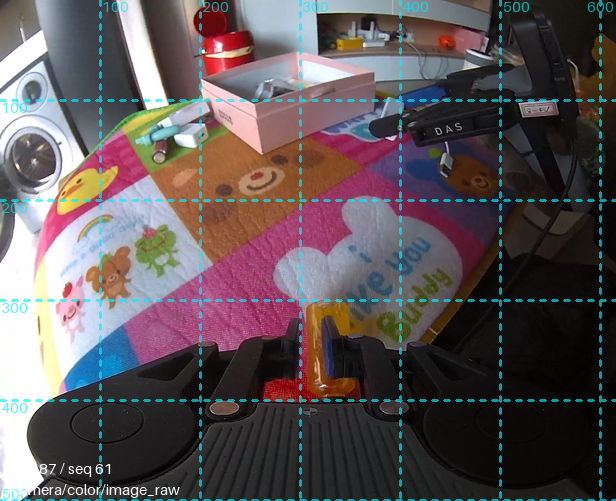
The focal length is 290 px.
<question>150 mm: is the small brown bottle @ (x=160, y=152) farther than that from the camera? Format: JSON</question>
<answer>{"answer": true}</answer>
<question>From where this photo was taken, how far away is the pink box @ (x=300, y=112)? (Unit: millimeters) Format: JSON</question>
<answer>{"answer_mm": 326}</answer>
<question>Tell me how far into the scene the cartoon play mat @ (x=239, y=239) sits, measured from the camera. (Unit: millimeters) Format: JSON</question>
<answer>{"answer_mm": 255}</answer>
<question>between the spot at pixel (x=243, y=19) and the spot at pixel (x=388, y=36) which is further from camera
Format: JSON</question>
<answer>{"answer": "spot at pixel (x=388, y=36)"}</answer>
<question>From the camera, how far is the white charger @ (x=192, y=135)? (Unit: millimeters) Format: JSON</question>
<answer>{"answer_mm": 351}</answer>
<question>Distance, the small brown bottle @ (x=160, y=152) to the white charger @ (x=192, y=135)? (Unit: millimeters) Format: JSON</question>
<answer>{"answer_mm": 51}</answer>
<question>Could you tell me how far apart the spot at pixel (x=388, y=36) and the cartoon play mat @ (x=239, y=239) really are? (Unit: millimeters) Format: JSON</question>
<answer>{"answer_mm": 2418}</answer>
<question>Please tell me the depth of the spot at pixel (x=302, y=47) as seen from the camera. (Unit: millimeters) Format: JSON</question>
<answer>{"answer_mm": 1461}</answer>
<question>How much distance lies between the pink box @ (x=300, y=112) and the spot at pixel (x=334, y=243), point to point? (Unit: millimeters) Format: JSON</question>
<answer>{"answer_mm": 187}</answer>
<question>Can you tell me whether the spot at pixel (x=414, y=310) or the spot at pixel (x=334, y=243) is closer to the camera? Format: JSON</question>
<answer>{"answer": "spot at pixel (x=414, y=310)"}</answer>
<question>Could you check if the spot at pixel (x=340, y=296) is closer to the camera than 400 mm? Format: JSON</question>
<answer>{"answer": true}</answer>
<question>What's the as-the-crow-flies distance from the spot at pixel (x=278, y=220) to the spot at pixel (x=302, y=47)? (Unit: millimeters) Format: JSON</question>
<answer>{"answer_mm": 1728}</answer>
